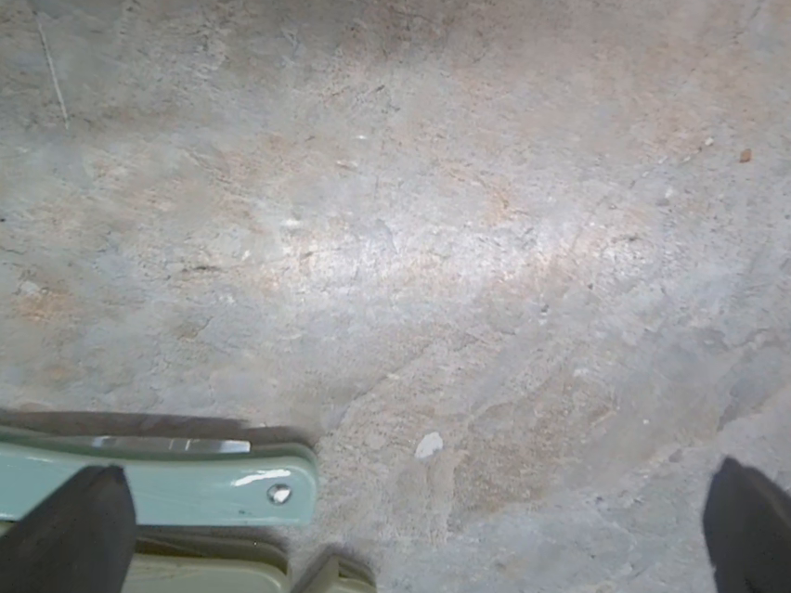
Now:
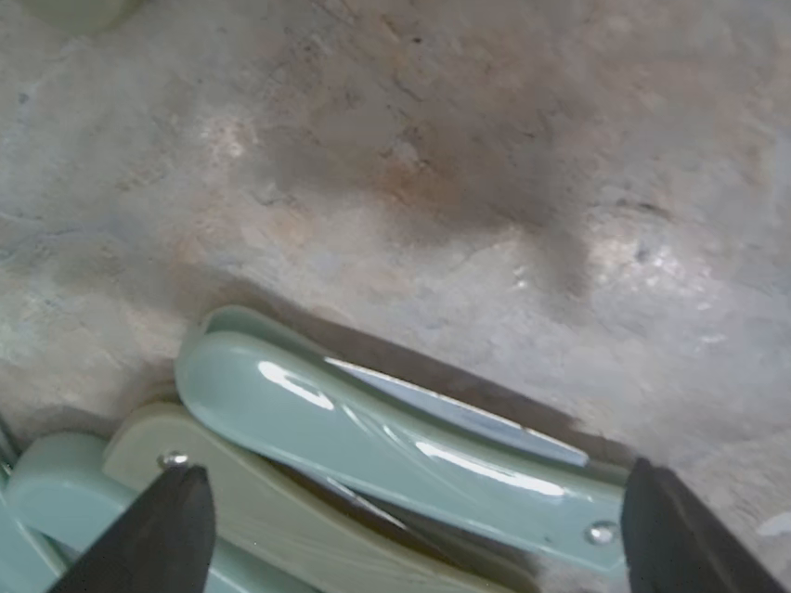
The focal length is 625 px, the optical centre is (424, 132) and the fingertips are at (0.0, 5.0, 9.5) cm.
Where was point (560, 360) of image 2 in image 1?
[206, 384]
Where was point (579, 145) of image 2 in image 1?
[137, 246]
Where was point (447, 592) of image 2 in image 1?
[195, 578]
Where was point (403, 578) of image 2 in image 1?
[156, 578]
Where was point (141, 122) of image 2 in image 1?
out of view
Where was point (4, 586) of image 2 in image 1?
out of view
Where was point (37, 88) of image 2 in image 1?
out of view
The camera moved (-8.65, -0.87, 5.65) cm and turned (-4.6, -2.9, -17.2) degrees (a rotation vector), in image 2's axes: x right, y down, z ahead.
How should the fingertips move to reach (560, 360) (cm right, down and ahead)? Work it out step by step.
In image 1: (206, 384)
Lens distortion: small
Without the rotation = (206, 384) rotated by (4.6, 2.9, 17.2) degrees = (191, 257)
Parallax in x = 191 - 560 = -369 px
Pixels from centre = 191 - 424 = -233 px
Depth = (focal length * move right - pixels from centre * move ahead) / parallax = (625 * (-8.65) - (-233) * 5.65) / (-369) = (-5406.25 - (-1316.45)) / (-369) = -4089.8 / (-369) = 11.1 cm
Right of the camera ≈ 2.4 cm
Down from the camera ≈ 3.8 cm
Offset = (right, down, depth) - fingertips = (2.4, 3.8, 11.1) - (0.0, 5.0, 9.5) = (2.4, -1.2, 1.6) cm
Between the fingers? no
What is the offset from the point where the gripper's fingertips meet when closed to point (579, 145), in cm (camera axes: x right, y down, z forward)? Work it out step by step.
In image 1: (137, 246)
Lens distortion: small
Without the rotation = (137, 246) rotated by (4.6, 2.9, 17.2) degrees = (163, 111)
Parallax in x = 163 - 579 = -416 px
Pixels from centre = 163 - 424 = -261 px
Depth = (focal length * move right - pixels from centre * move ahead) / parallax = (625 * (-8.65) - (-261) * 5.65) / (-416) = (-5406.25 - (-1474.65)) / (-416) = -3931.6 / (-416) = 9.5 cm
Right of the camera = (x - centre x) * depth / focal length = (579 - 424) * 9.5 / 625 = 2.4 cm
Down from the camera = (y - centre y) * depth / focal length = (145 - 132) * 9.5 / 625 = 0.2 cm
Offset = (right, down, depth) - fingertips = (2.4, 0.2, 9.5) - (0.0, 5.0, 9.5) = (2.4, -4.8, 0.0) cm
Between the fingers? no
